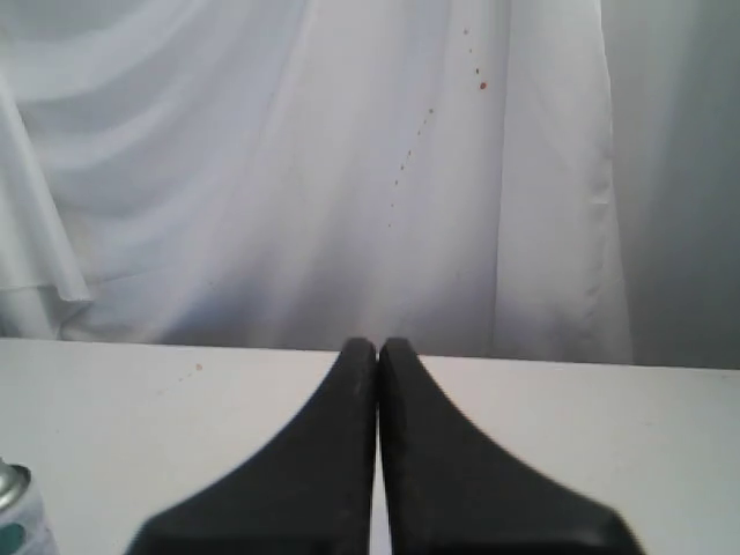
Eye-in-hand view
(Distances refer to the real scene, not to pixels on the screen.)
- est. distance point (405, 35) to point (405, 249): 27.8 centimeters
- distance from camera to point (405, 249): 79.5 centimeters
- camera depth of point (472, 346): 80.7 centimeters
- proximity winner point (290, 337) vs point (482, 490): point (482, 490)
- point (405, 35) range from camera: 71.1 centimeters
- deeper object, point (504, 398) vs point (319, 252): point (319, 252)
